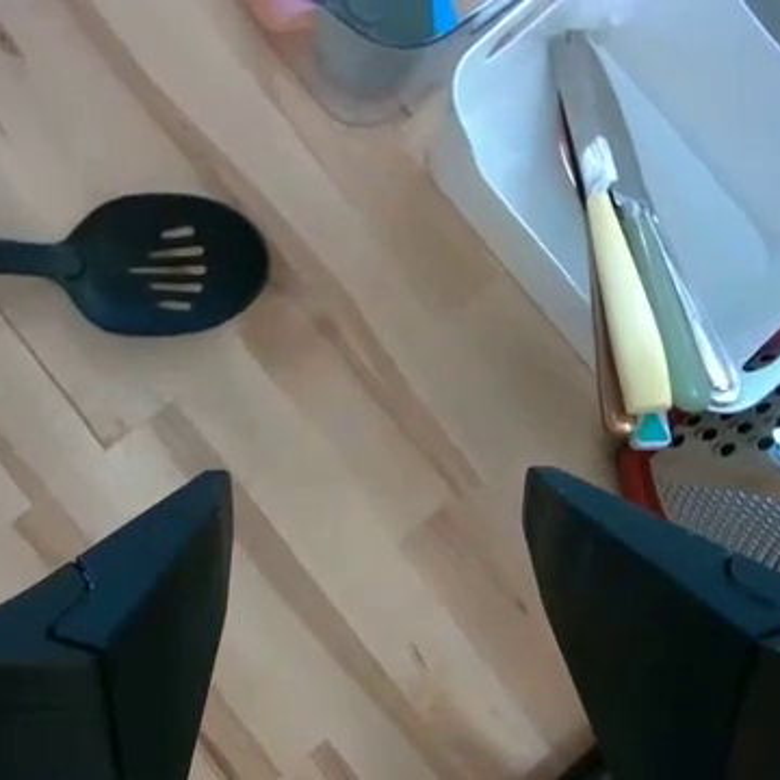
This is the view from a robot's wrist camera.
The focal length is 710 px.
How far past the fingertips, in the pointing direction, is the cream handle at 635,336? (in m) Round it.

0.19 m

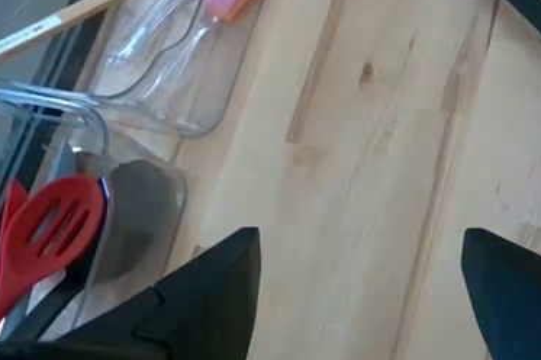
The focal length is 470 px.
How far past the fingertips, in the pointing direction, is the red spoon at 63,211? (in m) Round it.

0.21 m

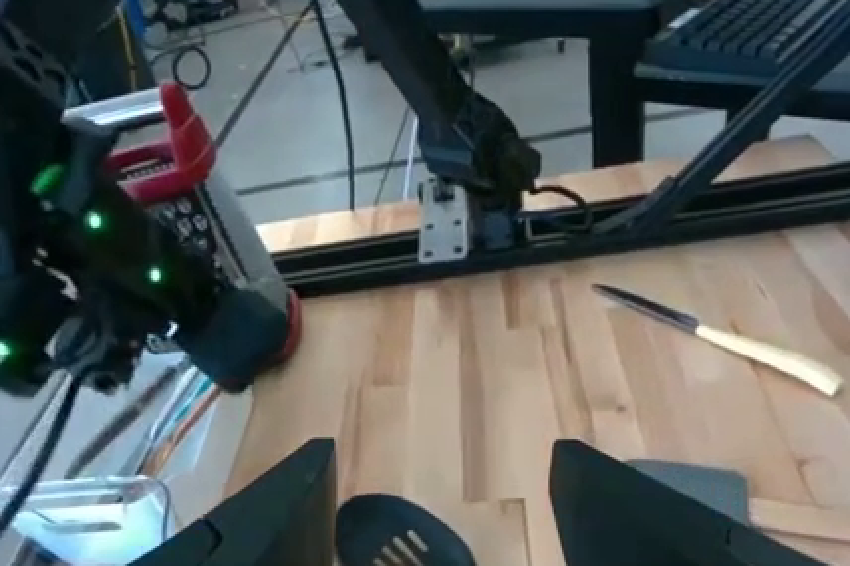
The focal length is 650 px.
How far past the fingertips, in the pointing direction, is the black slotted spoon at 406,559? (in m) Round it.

0.25 m

